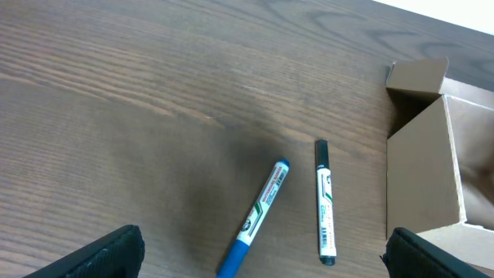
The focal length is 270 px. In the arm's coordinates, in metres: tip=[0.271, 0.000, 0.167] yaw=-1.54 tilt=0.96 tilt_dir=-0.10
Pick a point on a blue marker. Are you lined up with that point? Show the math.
Blue marker: pixel (238, 252)
Spot straight below the gripper: (226, 270)
Gap right in the picture ≈ 0.010 m
Gap up in the picture ≈ 0.016 m
Picture right, in the arm's axes = (cos(yaw), sin(yaw)) = (cos(-1.54), sin(-1.54)) = (0.031, -1.000)
Picture up, in the arm's axes = (-sin(yaw), cos(yaw)) = (1.000, 0.031)
Move = gap right · picture right + gap up · picture up = 0.010 · (0.031, -1.000) + 0.016 · (1.000, 0.031) = (0.016, -0.010) m
Goal = tip + move = (0.271, 0.000) + (0.016, -0.010) = (0.287, -0.010) m
Distance to move = √(0.016² + (-0.010)²) = 0.019 m
Lined up (within 0.02 m)? 0.019 < 0.02, so yes
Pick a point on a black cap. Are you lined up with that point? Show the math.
Black cap: pixel (322, 144)
Spot straight below the gripper: (226, 270)
Gap right in the picture ≈ 0.104 m
Gap up in the picture ≈ 0.142 m
Picture right, in the arm's axes = (cos(yaw), sin(yaw)) = (cos(-1.54), sin(-1.54)) = (0.031, -1.000)
Picture up, in the arm's axes = (-sin(yaw), cos(yaw)) = (1.000, 0.031)
Move = gap right · picture right + gap up · picture up = 0.104 · (0.031, -1.000) + 0.142 · (1.000, 0.031) = (0.145, -0.100) m
Goal = tip + move = (0.271, 0.000) + (0.145, -0.100) = (0.416, -0.100) m
Distance to move = √(0.145² + (-0.100)²) = 0.176 m
Lined up (within 0.02 m)? 0.176 ≥ 0.02, so no
